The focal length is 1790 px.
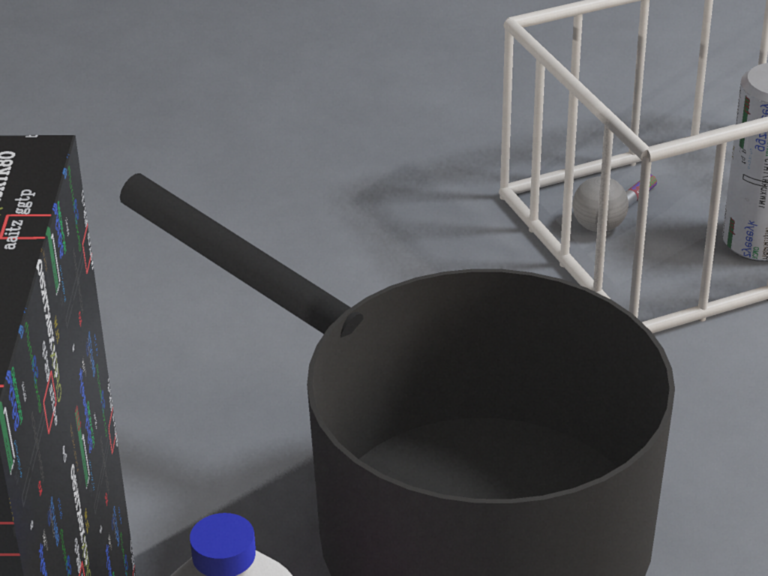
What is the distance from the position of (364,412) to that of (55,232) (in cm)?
35.0

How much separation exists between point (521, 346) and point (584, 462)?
8.0 centimetres

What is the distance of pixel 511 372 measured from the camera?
1.094m

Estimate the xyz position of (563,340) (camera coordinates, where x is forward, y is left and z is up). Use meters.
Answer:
(1.066, -0.107, -0.031)

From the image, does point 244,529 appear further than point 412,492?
No

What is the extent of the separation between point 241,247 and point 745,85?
0.369m

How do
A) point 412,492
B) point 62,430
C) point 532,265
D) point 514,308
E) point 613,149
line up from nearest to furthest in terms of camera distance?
point 62,430 < point 412,492 < point 514,308 < point 532,265 < point 613,149

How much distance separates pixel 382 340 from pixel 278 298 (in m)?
0.068

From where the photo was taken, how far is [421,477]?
107.5 centimetres

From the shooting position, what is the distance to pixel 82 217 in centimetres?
82.7

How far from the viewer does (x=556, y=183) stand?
4.369ft

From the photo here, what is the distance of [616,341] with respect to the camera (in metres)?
1.036

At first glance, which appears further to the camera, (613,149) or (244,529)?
(613,149)

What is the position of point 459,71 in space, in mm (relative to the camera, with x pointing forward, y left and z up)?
(1472, -62, 178)

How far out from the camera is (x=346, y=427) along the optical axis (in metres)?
1.062

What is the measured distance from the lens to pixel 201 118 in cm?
141.9

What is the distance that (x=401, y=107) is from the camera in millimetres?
1428
